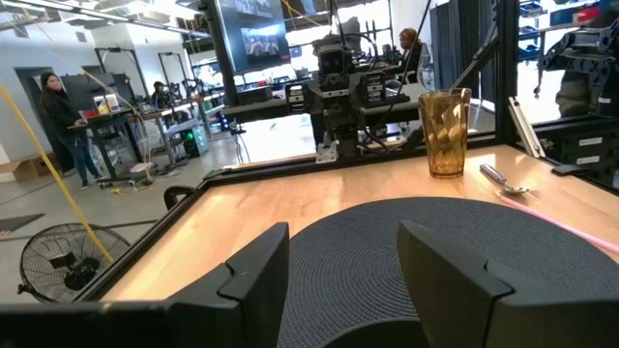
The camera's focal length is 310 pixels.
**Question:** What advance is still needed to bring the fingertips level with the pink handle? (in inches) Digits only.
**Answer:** 8

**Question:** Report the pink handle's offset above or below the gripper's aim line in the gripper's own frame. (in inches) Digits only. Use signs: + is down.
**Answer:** +5

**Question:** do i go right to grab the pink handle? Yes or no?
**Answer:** yes

